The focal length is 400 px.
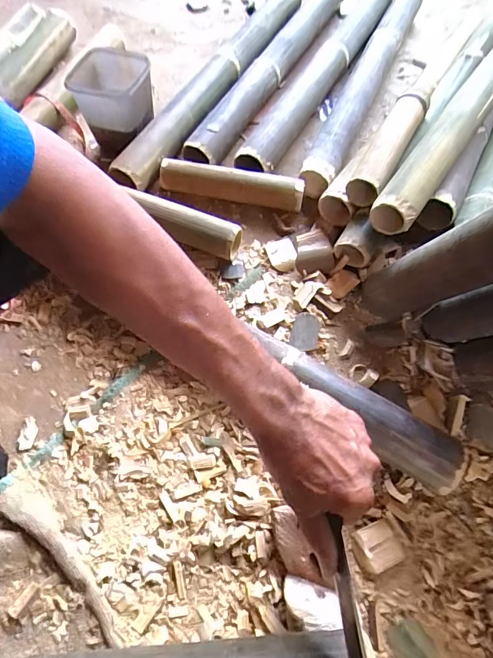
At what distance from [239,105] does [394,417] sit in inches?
22.77

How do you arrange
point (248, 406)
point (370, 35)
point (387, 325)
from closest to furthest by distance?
1. point (248, 406)
2. point (387, 325)
3. point (370, 35)

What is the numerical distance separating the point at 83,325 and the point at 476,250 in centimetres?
49.1

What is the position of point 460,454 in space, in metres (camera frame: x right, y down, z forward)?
(0.228, 0.133, 0.434)

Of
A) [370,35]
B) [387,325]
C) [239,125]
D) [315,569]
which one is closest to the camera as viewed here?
[315,569]

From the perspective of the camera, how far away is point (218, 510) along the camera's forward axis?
0.467 metres

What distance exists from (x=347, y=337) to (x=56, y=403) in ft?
1.320

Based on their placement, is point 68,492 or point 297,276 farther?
point 297,276

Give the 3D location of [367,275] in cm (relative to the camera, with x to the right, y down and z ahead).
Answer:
(17.6, -7.9, 58.8)

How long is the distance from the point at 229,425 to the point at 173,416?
2.83 inches

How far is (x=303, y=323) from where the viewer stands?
56.5 centimetres

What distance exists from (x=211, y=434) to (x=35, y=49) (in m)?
0.798

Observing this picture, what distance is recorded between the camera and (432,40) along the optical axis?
0.869 meters

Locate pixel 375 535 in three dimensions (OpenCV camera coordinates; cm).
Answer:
(14.4, 22.9, 45.4)

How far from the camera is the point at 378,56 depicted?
794mm

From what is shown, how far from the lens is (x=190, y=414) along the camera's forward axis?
51.6 cm

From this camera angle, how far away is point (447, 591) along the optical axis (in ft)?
1.434

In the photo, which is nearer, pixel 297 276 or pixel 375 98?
pixel 297 276

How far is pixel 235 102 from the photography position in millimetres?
698

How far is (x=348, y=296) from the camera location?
584mm

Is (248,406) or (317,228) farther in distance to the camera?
(317,228)

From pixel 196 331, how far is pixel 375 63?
776mm

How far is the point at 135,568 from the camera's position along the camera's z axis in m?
0.442
